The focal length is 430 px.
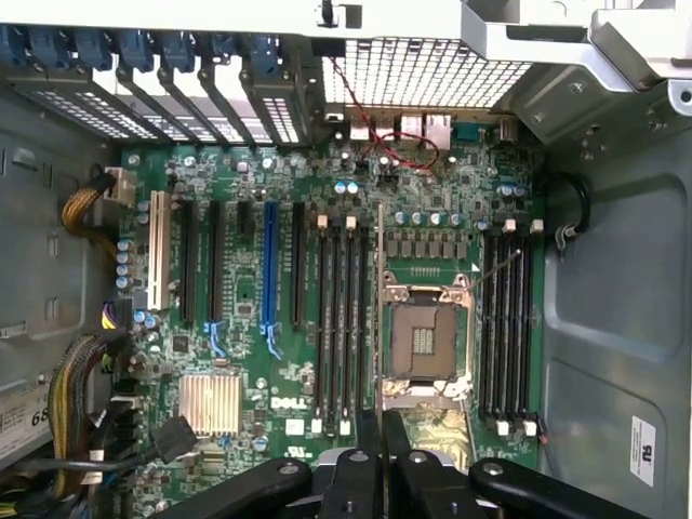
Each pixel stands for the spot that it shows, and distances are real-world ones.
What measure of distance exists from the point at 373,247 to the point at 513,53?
6.55 inches

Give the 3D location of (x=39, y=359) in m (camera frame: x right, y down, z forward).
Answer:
(-0.181, 0.056, 0.249)

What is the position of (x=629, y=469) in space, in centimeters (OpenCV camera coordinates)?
(15.1, 10.9, 22.3)

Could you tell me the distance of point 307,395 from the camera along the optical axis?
0.322 metres

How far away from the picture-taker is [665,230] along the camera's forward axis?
204 mm

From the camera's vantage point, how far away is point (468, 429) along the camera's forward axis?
316 millimetres

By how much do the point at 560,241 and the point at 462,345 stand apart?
104 mm

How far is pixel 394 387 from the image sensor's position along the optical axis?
12.53 inches

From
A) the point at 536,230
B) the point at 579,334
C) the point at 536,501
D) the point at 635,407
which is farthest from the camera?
the point at 536,230

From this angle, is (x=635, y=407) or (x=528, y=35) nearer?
(x=528, y=35)

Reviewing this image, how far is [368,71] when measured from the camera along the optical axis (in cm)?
23.5

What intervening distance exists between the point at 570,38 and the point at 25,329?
1.038 ft

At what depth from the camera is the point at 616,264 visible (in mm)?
244

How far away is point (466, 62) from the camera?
221 millimetres

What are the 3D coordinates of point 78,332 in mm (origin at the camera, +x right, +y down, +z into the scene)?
(-180, 46, 285)

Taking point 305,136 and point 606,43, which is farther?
point 305,136

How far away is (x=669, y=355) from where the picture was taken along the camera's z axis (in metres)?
0.197

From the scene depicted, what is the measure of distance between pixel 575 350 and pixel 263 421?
228 mm

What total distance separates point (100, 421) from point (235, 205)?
0.624ft

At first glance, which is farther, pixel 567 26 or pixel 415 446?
pixel 415 446

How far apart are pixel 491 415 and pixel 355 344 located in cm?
11.4

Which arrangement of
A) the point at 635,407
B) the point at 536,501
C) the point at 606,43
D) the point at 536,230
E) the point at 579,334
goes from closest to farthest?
the point at 536,501 → the point at 606,43 → the point at 635,407 → the point at 579,334 → the point at 536,230

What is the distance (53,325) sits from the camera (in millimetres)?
260
